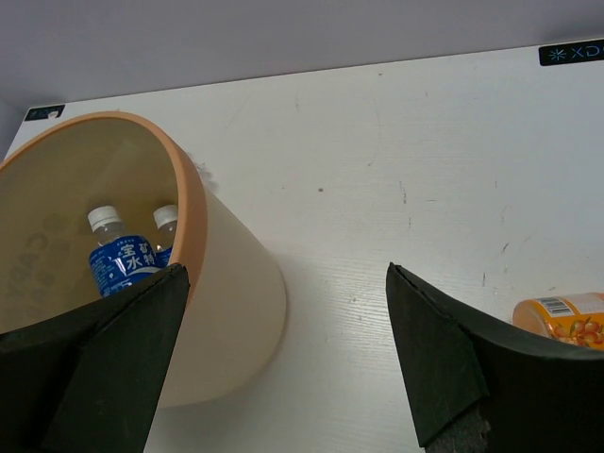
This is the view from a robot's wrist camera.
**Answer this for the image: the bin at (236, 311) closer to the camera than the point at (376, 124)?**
yes

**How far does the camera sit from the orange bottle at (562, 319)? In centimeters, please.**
30.1 cm.

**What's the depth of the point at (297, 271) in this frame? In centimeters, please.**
It's about 46.9 cm away.

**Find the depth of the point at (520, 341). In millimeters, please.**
It's 75 mm away.

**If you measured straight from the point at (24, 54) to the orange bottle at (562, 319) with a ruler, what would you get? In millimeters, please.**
Around 898 mm, point to point.

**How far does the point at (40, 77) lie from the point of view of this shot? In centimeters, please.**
Maybe 71.6 cm.

